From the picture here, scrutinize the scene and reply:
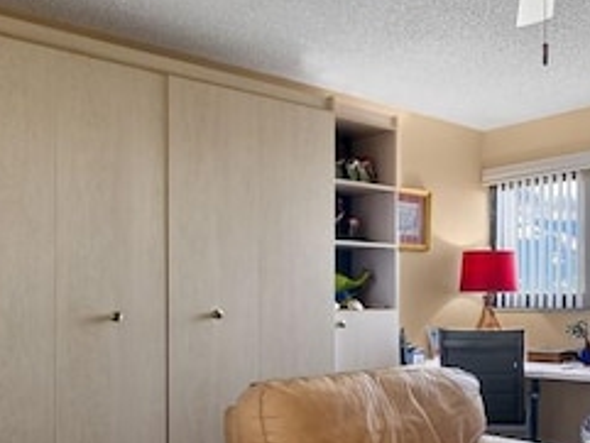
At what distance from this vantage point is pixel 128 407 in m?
3.29

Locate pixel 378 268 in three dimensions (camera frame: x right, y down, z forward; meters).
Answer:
(0.51, 0.29, 4.38)

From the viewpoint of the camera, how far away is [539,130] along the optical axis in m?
4.97

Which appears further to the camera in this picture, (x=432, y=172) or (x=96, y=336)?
(x=432, y=172)

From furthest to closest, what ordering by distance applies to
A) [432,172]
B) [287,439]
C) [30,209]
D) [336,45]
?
1. [432,172]
2. [336,45]
3. [30,209]
4. [287,439]

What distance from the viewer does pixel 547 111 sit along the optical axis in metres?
4.77

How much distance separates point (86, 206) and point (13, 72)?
1.83 ft

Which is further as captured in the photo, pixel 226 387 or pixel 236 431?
pixel 226 387

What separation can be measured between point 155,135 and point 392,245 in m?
1.49

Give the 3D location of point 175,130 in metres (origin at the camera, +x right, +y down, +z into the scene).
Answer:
(-0.50, -0.39, 3.54)

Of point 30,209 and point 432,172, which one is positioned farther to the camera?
point 432,172

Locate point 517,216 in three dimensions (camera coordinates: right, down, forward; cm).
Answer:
(162, -4, 513)

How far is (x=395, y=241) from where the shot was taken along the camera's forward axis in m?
4.28

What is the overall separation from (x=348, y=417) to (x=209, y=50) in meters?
2.18

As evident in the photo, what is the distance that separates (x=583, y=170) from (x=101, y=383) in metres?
3.20

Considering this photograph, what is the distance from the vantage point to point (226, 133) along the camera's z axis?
3.68 metres

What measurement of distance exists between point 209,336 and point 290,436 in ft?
3.82

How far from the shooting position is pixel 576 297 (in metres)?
4.64

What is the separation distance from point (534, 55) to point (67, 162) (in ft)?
7.41

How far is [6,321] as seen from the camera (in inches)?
121

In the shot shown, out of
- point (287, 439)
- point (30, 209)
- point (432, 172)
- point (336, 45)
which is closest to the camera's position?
point (287, 439)

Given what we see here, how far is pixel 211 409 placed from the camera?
3505 mm

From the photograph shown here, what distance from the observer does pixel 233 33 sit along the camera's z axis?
3712 mm
